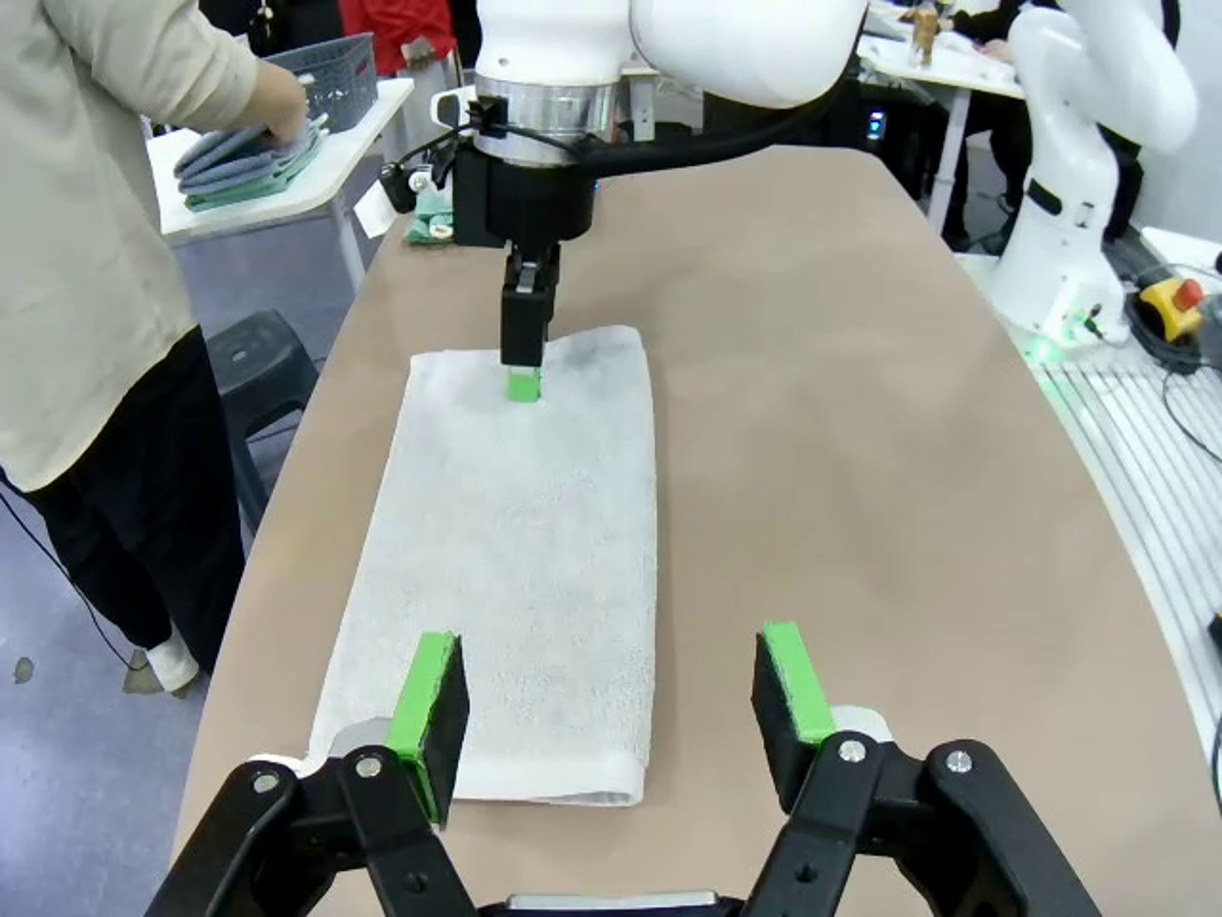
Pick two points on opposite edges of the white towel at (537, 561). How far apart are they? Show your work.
Real span: about 18.2 cm
Opposite edges: (364, 553), (656, 568)
Apparent span = sqrt((656 - 364)^2 + (568 - 553)^2) = 292 px
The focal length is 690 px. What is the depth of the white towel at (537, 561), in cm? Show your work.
Depth = focal length * real span / apparent span = 690 * 18.2 / 292 = 43.0 cm
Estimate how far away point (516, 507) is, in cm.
43.7
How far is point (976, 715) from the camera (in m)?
0.324
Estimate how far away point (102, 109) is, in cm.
45.1
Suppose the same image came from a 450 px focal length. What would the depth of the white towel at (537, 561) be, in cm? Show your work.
Depth = focal length * real span / apparent span = 450 * 18.2 / 292 = 28.0 cm
